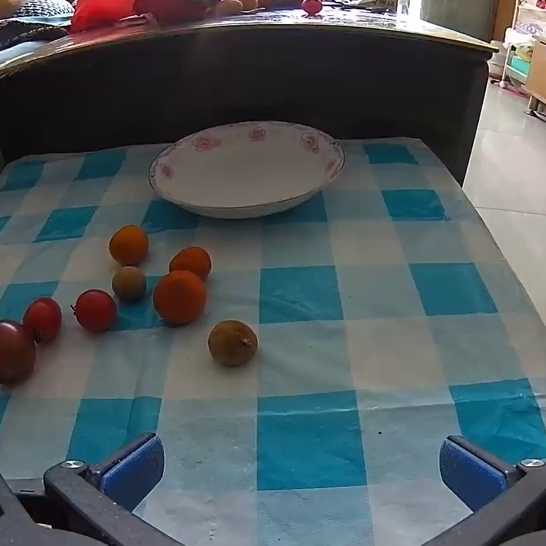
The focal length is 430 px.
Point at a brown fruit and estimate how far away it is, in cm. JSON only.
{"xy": [233, 343], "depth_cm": 24.0}
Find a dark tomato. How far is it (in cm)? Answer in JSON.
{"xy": [6, 352], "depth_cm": 21.5}
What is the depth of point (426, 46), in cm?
37.0
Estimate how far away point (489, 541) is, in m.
0.06
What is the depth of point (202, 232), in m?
0.34
